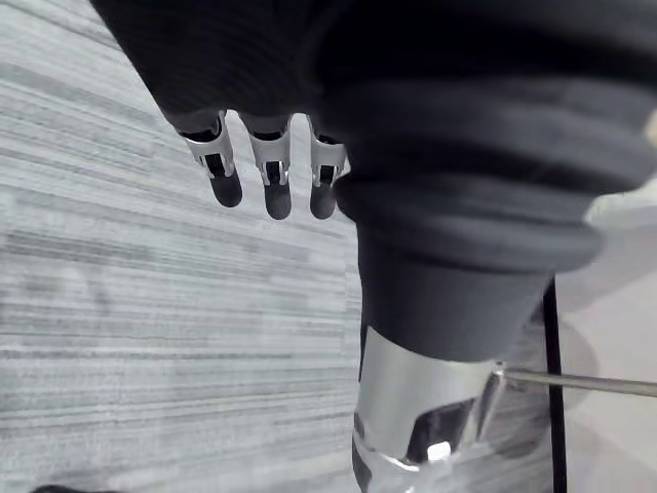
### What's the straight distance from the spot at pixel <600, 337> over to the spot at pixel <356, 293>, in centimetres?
That's roughly 112.8 centimetres.

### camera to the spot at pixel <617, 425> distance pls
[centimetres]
About 115.8 centimetres from the camera.

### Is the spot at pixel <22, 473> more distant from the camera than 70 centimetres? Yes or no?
no

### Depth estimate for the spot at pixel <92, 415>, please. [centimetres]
The depth is 44.5 centimetres.

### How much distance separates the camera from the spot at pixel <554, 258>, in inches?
The depth is 2.4 inches.

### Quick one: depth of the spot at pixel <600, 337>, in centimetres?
Close to 121.8 centimetres.

